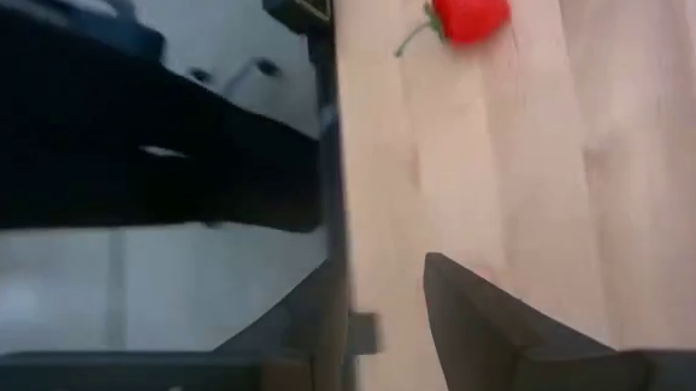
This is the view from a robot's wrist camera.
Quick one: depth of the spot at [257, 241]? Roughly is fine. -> 133cm
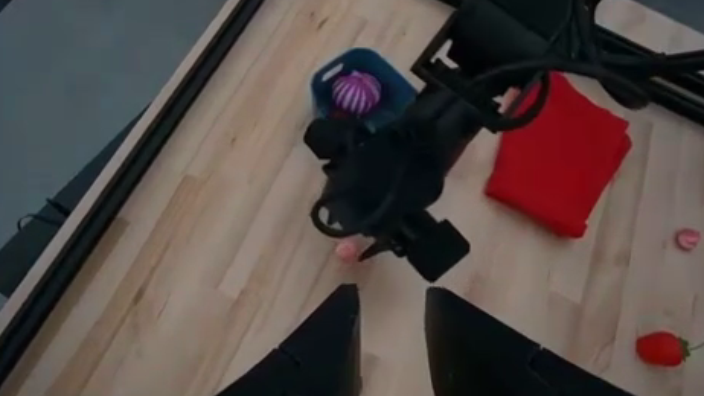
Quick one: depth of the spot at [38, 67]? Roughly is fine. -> 152cm
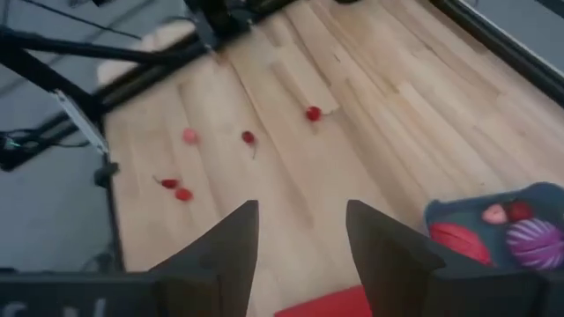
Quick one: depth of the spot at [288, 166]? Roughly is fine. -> 49cm
